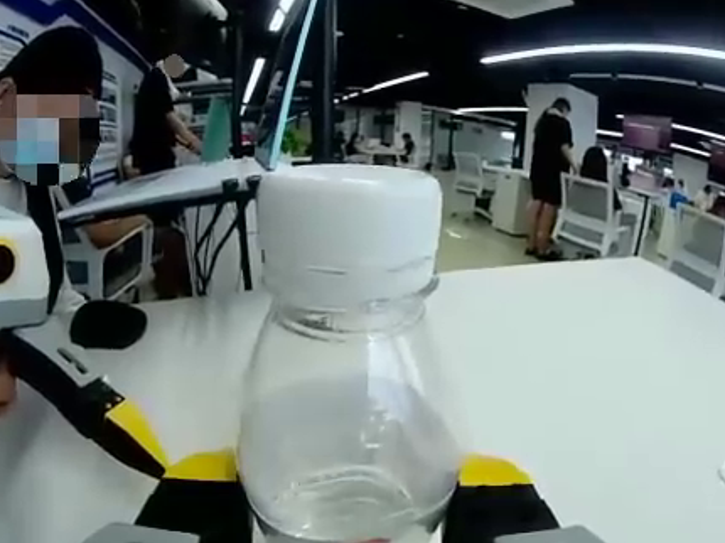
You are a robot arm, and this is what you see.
Does the spot at pixel x=567, y=182 lie beyond 5300 mm of the camera?
No
the spot at pixel x=81, y=221 further than 100 mm from cam
Yes
From the camera, how far is the spot at pixel x=206, y=64 (millimeters)? Leave out the unit.
1186
Find the distance between the spot at pixel x=552, y=43 and the camera. Use millimeters. Leave out the unit.
3475
Would you say the spot at pixel x=371, y=255 sits under 100 mm away from the camera?
Yes
